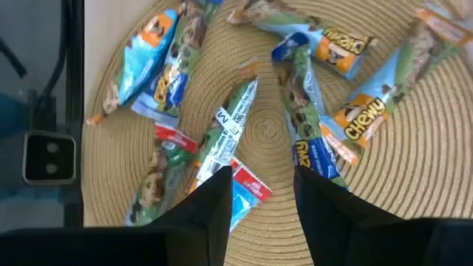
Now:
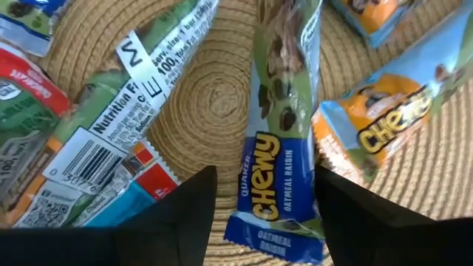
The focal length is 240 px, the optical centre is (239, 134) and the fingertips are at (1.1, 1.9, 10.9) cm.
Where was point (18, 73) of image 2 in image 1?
[170, 136]
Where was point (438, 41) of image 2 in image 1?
[383, 70]
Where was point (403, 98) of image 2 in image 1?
[365, 106]
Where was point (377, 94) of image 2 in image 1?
[351, 107]
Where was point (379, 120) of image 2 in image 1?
[353, 121]
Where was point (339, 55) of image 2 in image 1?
[331, 88]
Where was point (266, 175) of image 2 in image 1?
[306, 161]
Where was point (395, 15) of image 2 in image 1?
[356, 60]
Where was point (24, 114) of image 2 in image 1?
[178, 154]
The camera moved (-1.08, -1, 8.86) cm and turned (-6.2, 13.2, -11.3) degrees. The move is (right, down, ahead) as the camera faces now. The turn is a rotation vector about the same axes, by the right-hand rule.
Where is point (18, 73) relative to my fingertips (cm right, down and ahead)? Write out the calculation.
In image 1: (170, 136)
Lens distortion: small
Corrected for the turn = (170, 136) rotated by (6.2, -13.2, 11.3) degrees = (108, 88)
Parallax in x = 108 - 18 = 90 px
Pixels from centre = 108 - 239 = -131 px
Depth = (focal length × move right - pixels from centre × move ahead) / parallax = (240 × (-1.08) - (-131) × 8.86) / 90 = (-259.2 - (-1160.66)) / 90 = 901.46 / 90 = 10.0 cm
Right of the camera = (x - centre x) × depth / focal length = (18 - 239) × 10.0 / 240 = -9.2 cm
Down from the camera = (y - centre y) × depth / focal length = (73 - 134) × 10.0 / 240 = -2.5 cm
Offset = (right, down, depth) - fingertips = (-9.2, -2.5, 10.0) - (1.1, 1.9, 10.9) = (-10.3, -4.4, -0.9) cm
Would closing now pinch that exact spot? no
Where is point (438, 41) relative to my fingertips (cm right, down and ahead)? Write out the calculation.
In image 1: (383, 70)
Lens distortion: small
Corrected for the turn = (383, 70) rotated by (6.2, -13.2, 11.3) degrees = (330, 72)
Parallax in x = 330 - 438 = -108 px
Pixels from centre = 330 - 239 = 91 px
Depth = (focal length × move right - pixels from centre × move ahead) / parallax = (240 × (-1.08) - 91 × 8.86) / (-108) = (-259.2 - 806.26) / (-108) = -1065.46 / (-108) = 9.9 cm
Right of the camera ≈ 8.4 cm
Down from the camera ≈ -3.8 cm
Offset = (right, down, depth) - fingertips = (8.4, -3.8, 9.9) - (1.1, 1.9, 10.9) = (7.3, -5.7, -1.0) cm
Would closing now pinch that exact spot? no
